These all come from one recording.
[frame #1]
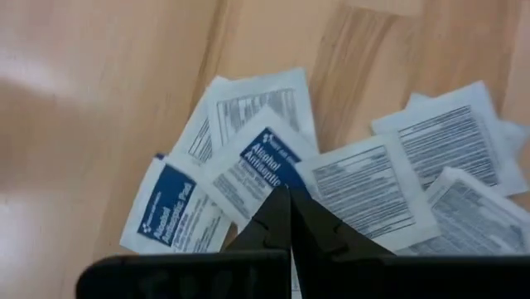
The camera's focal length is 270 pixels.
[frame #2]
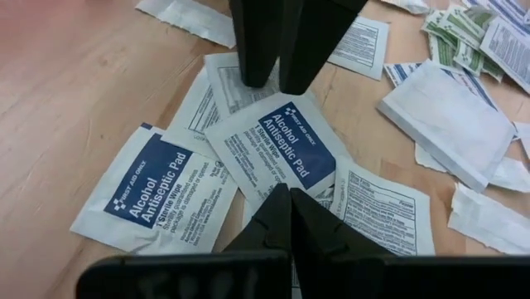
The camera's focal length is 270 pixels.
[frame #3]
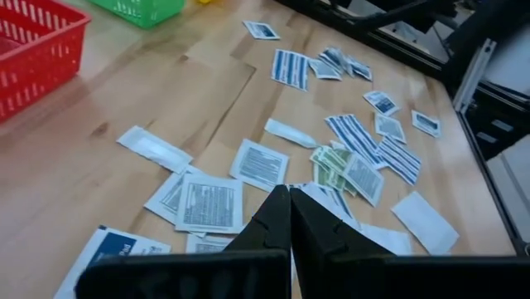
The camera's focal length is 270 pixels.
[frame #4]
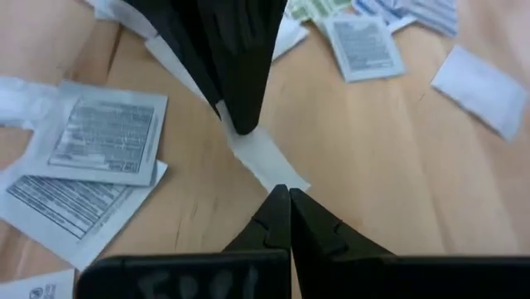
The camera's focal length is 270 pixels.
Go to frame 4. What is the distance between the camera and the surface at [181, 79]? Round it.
14 cm.
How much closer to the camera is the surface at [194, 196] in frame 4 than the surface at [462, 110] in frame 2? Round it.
3 cm.
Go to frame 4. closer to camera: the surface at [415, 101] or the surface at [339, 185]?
The surface at [339, 185].
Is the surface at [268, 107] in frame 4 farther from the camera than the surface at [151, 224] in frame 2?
Yes.
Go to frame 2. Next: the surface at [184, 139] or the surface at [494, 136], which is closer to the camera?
The surface at [184, 139].
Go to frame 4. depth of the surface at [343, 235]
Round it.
7 cm.
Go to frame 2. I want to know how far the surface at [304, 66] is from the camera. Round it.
11 cm.
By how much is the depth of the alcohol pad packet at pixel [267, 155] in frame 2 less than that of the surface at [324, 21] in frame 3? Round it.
44 cm.
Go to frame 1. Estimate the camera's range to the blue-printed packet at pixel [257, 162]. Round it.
12 cm.
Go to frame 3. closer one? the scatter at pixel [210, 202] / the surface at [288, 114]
The scatter at pixel [210, 202].
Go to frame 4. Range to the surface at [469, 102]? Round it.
18 cm.
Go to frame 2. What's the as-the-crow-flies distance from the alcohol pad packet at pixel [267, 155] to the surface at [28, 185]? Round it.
9 cm.
